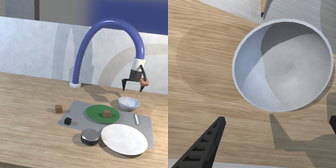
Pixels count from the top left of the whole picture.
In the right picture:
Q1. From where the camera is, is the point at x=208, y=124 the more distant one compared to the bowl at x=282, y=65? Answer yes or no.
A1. Yes.

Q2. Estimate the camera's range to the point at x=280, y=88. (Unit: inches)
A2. It's 8.8 in away.

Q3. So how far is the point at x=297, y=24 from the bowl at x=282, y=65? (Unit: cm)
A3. roughly 7.6 cm

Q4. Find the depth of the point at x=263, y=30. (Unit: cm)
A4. The camera is 16.5 cm from the point at x=263, y=30.

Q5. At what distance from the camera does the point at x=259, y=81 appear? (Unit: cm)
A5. The camera is 22.0 cm from the point at x=259, y=81.

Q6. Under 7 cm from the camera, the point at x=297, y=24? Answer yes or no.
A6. No.

